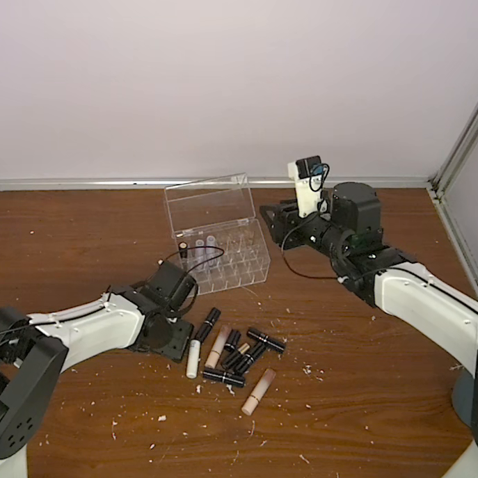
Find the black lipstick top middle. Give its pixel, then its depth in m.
(213, 315), 0.987 m
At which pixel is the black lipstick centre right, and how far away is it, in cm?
(241, 368), 91.7 cm
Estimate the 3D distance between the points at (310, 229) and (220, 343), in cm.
29.8
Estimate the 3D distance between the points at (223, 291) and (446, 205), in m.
0.650
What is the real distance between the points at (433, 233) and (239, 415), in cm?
65.5
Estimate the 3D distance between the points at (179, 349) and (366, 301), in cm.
32.6
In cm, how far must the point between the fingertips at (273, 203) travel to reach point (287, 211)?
10.6
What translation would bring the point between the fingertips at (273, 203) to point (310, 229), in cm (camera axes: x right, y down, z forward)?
3.5, 4.6, -11.6
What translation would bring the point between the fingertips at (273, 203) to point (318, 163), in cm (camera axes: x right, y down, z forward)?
4.6, -5.6, -11.8
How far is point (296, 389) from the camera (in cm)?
90.7
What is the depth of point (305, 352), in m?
0.956
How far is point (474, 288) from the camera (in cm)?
107.5
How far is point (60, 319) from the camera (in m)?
0.574
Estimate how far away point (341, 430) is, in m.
0.864
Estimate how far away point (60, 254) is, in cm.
111.0
